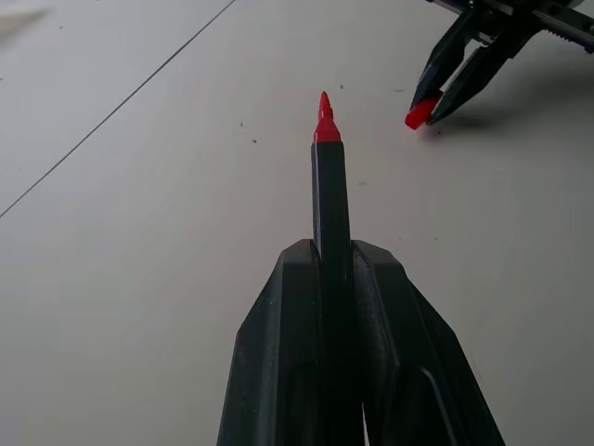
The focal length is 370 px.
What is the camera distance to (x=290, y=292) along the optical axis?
68mm

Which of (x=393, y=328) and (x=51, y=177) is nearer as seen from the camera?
(x=393, y=328)

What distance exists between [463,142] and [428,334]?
183mm

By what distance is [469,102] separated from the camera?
9.26 inches

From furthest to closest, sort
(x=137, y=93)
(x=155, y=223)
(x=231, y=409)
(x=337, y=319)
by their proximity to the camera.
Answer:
(x=137, y=93), (x=155, y=223), (x=337, y=319), (x=231, y=409)

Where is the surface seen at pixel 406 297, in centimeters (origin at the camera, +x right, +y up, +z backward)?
(2.0, -1.4, -6.8)

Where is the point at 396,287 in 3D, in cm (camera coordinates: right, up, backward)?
(1.9, -1.2, -7.0)

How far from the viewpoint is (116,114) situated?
0.835ft

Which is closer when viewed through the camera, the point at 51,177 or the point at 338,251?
the point at 338,251

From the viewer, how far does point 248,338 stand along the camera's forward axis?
0.215 ft

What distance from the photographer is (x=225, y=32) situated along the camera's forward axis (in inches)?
12.13

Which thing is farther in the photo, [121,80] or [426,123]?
[121,80]

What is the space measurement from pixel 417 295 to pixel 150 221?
165mm

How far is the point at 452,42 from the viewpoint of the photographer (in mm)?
212

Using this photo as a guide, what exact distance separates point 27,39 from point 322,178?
373 mm

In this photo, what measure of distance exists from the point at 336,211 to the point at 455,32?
7.12 inches

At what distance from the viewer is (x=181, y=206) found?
0.202 m

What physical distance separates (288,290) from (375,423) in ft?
0.092

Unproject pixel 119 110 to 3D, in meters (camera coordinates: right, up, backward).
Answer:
(-0.126, 0.081, -0.257)

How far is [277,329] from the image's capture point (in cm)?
6.1

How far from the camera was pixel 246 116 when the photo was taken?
243 mm

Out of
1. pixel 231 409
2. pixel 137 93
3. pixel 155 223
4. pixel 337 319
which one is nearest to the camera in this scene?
pixel 231 409

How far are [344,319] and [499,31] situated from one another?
0.213 metres
